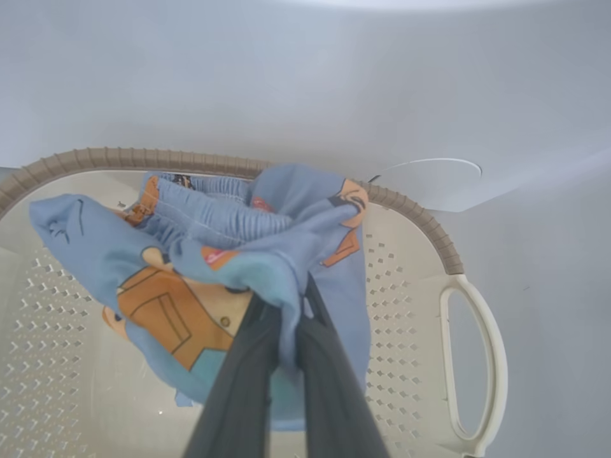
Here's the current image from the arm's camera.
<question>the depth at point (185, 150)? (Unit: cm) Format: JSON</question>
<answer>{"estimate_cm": 20.5}</answer>
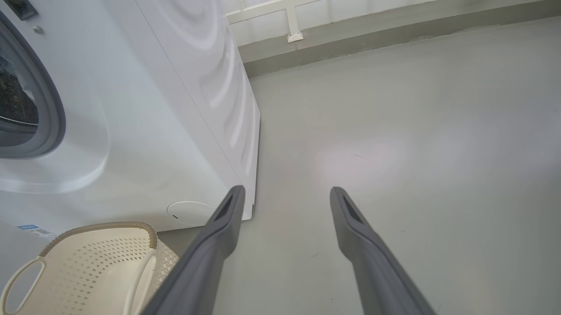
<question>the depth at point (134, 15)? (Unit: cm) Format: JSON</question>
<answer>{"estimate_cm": 21.3}</answer>
